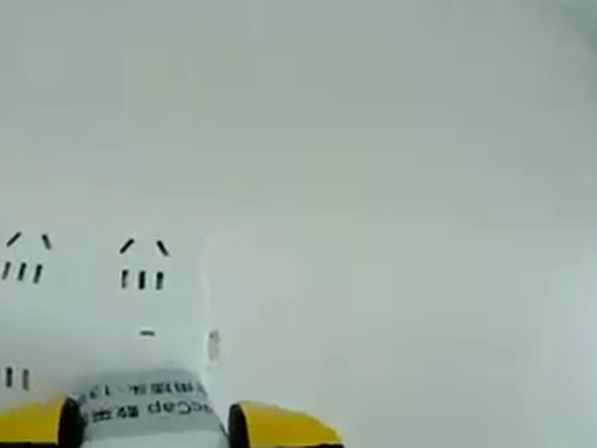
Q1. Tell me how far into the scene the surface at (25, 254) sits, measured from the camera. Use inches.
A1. Approximately 5.6 inches.

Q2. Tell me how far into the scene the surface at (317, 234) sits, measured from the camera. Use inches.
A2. Approximately 8.2 inches.

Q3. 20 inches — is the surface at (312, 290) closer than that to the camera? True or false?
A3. True.

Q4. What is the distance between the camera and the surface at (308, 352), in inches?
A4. Approximately 7.2 inches.

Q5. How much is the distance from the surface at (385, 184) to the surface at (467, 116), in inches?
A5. Approximately 3.9 inches.

